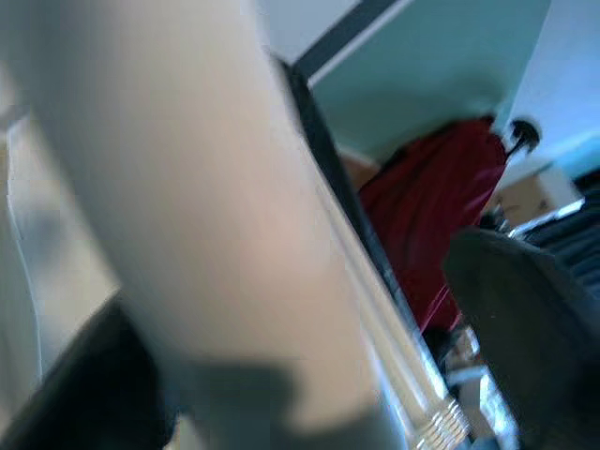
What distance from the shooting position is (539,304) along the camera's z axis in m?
0.065

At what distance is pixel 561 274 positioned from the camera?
67 millimetres

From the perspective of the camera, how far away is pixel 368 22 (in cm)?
70.5

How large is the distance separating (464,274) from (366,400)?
0.040 m

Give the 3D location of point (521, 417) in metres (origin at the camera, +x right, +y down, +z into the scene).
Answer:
(0.041, 0.036, 0.069)

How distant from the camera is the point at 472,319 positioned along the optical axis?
0.280ft

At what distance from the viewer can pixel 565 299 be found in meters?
0.063

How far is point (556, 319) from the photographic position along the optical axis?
0.062 meters

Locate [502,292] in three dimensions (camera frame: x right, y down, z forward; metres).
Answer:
(0.040, 0.014, 0.076)

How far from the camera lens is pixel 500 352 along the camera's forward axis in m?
0.076

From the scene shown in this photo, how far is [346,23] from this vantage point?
69.0 cm

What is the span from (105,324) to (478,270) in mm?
76

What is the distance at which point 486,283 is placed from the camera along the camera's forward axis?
0.081m

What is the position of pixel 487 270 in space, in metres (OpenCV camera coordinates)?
(0.040, 0.010, 0.081)

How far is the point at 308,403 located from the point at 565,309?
1.79 inches
